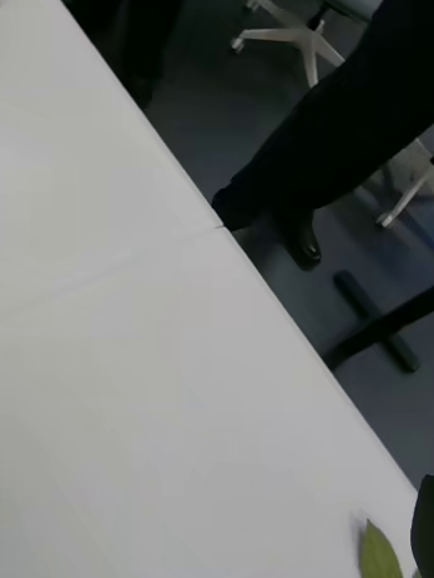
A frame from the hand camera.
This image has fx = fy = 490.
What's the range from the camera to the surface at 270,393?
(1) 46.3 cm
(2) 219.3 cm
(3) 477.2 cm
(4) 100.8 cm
1
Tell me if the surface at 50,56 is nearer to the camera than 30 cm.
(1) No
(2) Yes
1
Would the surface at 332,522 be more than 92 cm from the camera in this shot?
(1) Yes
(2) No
2
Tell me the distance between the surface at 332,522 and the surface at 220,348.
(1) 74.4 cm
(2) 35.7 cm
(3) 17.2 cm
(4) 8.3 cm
3
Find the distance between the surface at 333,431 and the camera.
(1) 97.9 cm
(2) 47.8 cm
2
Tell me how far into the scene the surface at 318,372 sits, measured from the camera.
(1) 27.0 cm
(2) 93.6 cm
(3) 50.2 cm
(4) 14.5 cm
3
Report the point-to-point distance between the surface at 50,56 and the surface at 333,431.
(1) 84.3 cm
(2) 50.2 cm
2
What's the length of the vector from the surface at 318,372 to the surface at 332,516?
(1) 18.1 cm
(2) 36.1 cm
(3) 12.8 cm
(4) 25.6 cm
3
